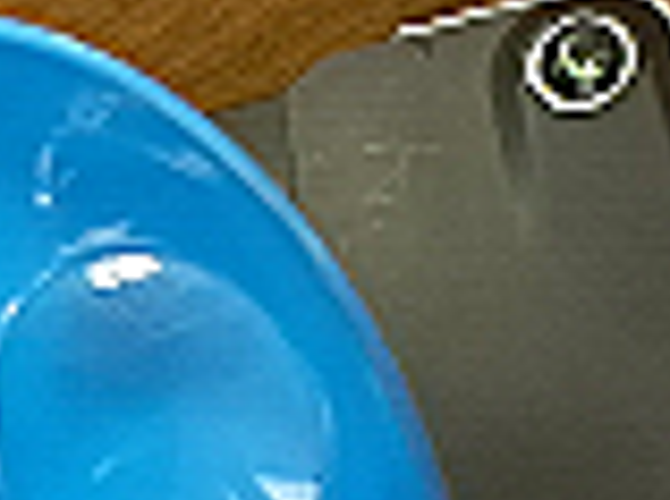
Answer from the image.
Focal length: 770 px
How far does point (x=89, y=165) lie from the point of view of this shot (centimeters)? Roughly 15.3 cm
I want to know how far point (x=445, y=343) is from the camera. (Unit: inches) Roughly 16.9 in
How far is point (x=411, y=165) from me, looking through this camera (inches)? Roughly 18.2 in
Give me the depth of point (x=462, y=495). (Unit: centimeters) Roughly 40.9 cm
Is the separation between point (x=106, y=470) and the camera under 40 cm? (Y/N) Y
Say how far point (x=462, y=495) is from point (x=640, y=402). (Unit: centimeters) Roughly 10.2 cm
